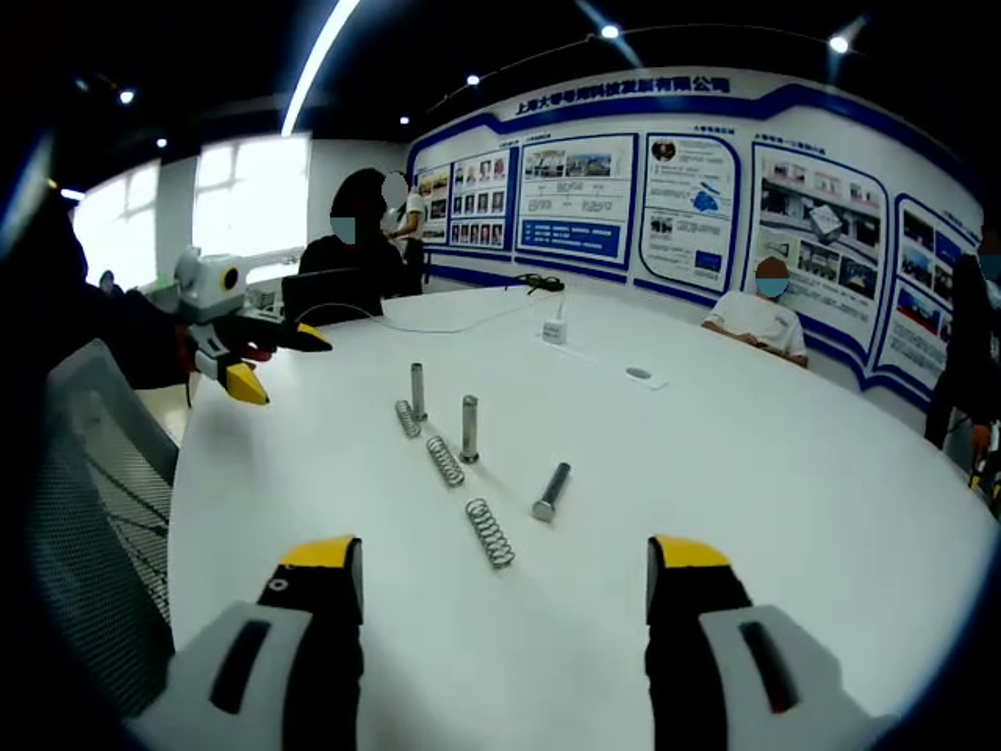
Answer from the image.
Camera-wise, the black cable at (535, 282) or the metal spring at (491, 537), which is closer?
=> I'd say the metal spring.
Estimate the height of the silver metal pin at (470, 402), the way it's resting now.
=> It's 2.3 inches tall.
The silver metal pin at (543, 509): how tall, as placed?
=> Its top is 0.7 inches up.
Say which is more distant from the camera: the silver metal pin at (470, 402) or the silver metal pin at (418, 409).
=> the silver metal pin at (418, 409)
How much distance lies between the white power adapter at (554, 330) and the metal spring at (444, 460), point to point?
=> Straight line: 14.2 inches.
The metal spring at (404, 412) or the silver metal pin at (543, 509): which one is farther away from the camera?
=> The metal spring, I'd say.
